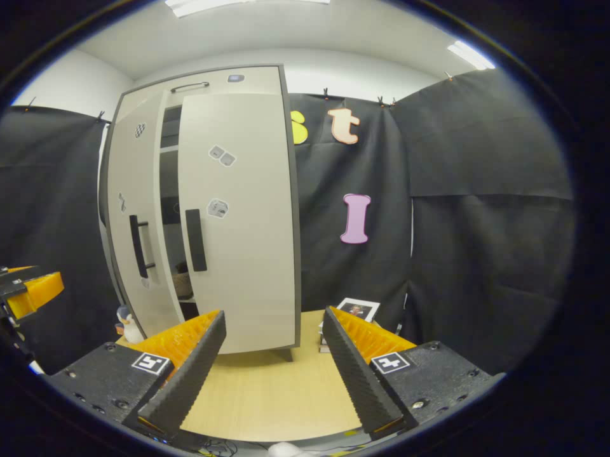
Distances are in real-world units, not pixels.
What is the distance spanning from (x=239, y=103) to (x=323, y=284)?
100.8 centimetres

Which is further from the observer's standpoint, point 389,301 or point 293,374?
point 389,301

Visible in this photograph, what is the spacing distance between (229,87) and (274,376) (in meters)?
1.009

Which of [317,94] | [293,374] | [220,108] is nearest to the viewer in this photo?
[220,108]

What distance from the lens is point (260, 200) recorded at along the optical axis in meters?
0.441

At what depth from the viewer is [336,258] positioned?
1.077m

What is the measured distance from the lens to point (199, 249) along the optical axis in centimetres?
39.9

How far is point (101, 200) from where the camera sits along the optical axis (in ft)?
2.403

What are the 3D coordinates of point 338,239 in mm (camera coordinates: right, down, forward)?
(183, 66, 1073)

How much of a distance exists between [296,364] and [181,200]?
0.673 metres

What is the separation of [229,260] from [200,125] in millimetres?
375

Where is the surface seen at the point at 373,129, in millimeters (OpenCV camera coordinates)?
(462, -698, 1082)

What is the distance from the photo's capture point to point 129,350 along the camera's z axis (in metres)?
0.049

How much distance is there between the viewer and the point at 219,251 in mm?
424

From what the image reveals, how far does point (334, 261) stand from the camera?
1077mm

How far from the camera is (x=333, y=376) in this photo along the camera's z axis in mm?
478

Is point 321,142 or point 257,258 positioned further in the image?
point 321,142
